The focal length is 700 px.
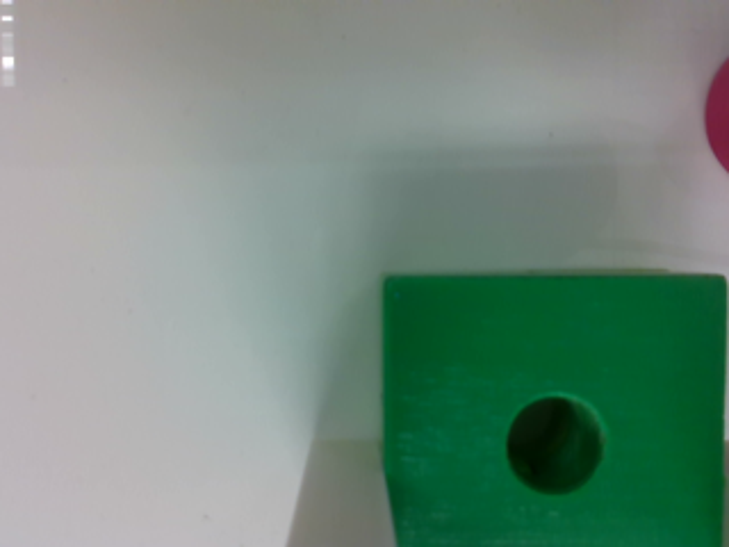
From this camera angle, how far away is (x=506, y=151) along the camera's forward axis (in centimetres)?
15.1

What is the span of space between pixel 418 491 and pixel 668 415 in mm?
24

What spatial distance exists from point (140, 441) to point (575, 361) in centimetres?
13.1

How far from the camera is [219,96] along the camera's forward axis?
0.485 ft

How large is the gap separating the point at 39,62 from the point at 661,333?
0.133 m

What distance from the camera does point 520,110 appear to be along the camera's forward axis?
0.495 ft

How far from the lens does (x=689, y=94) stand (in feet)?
0.499

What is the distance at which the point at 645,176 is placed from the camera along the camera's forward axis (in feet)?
0.502

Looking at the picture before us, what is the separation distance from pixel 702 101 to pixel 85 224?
0.442 ft

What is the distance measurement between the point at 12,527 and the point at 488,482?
0.430 feet

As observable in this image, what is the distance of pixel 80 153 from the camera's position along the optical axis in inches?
5.80

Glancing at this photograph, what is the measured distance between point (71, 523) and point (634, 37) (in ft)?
0.524

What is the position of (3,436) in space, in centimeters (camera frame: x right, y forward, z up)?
(-7.8, 15.1, -3.5)

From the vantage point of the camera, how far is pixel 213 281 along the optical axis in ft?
0.493

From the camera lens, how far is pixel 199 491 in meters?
0.153

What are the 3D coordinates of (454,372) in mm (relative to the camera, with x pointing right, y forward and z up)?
(4, 34, -5)

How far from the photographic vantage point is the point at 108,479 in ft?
0.500

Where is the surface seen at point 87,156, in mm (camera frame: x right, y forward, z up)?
(-58, 148, 24)
